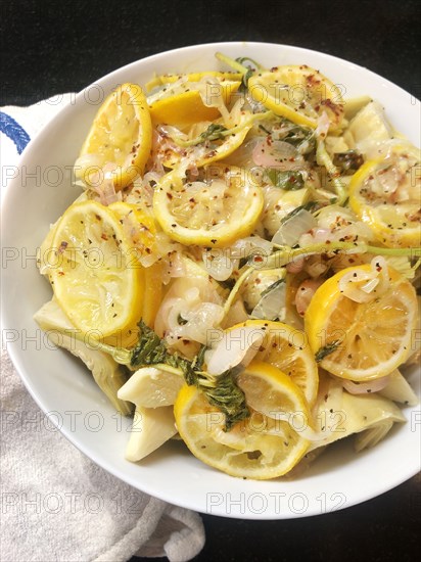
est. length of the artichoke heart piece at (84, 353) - 6.4 cm
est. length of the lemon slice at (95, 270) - 6.1 cm
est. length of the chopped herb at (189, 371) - 7.3 cm
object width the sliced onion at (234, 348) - 1.8 cm
